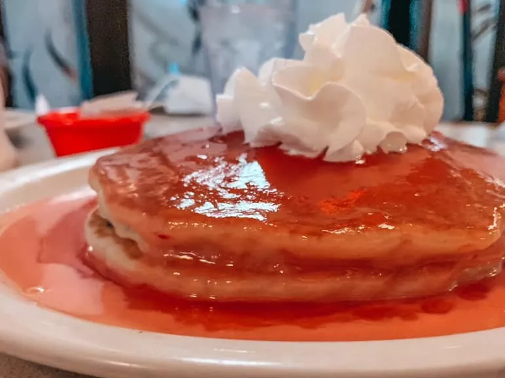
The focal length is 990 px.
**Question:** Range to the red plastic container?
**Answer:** 20.7 in

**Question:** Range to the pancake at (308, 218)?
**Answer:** 12.0 in

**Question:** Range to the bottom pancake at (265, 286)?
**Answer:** 12.1 in

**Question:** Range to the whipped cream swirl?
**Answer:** 14.0 in

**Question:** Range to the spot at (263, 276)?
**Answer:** 12.1 in

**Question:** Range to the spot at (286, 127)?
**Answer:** 13.9 in

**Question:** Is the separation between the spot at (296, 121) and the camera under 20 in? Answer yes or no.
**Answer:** Yes

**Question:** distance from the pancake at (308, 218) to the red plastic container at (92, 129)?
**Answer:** 10.0 in

